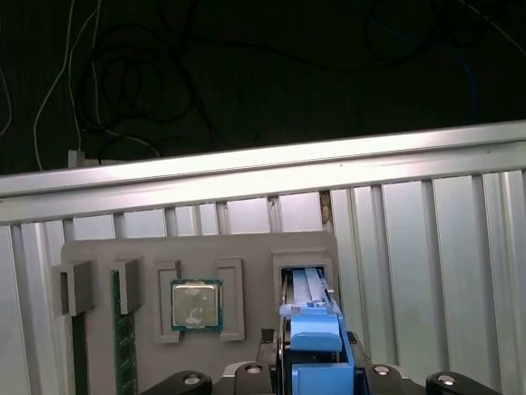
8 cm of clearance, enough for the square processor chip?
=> Yep
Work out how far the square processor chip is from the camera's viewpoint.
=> 25.8 cm
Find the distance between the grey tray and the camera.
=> 27.0 cm
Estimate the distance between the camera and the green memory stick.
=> 25.7 cm
